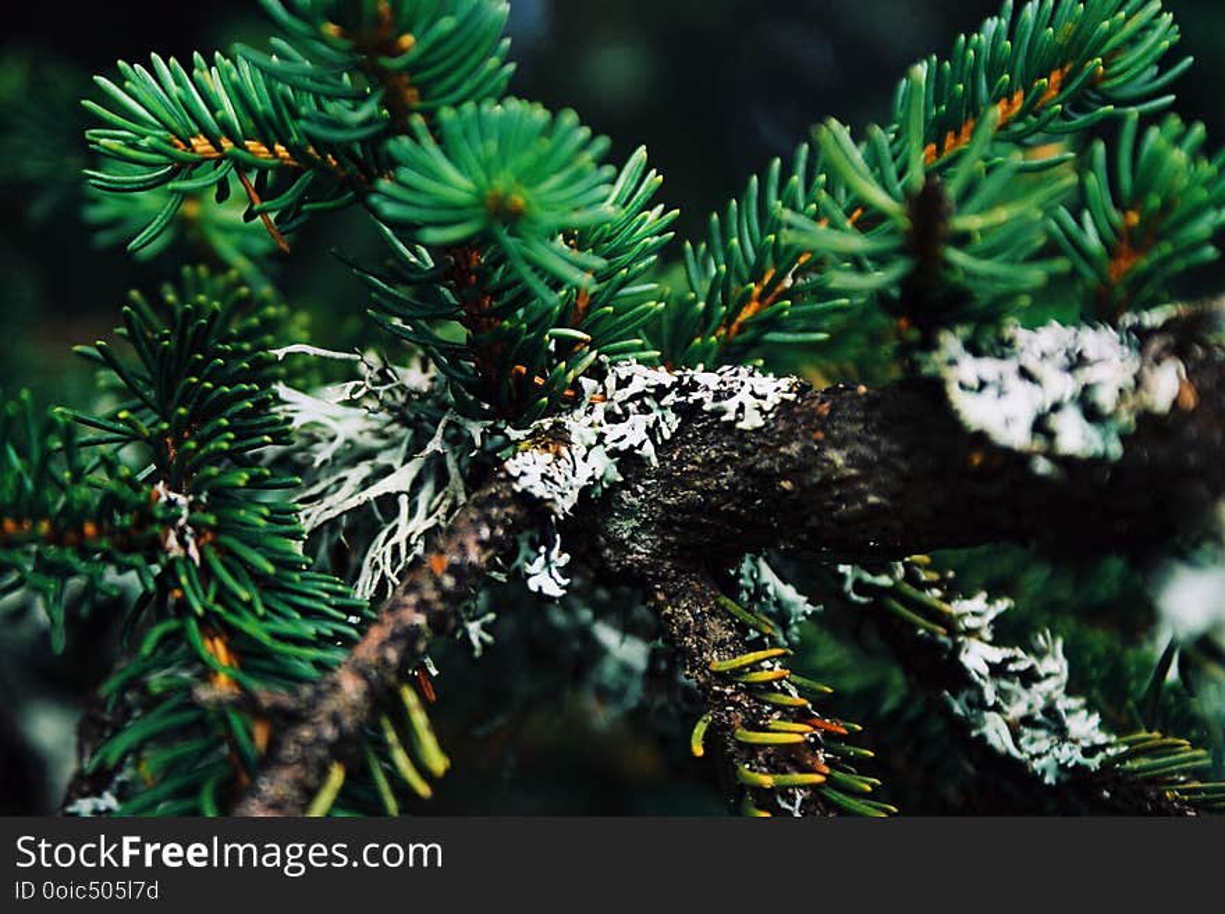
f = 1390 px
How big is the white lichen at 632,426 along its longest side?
39 millimetres.
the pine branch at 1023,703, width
21 millimetres.
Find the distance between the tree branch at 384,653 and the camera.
163 millimetres.
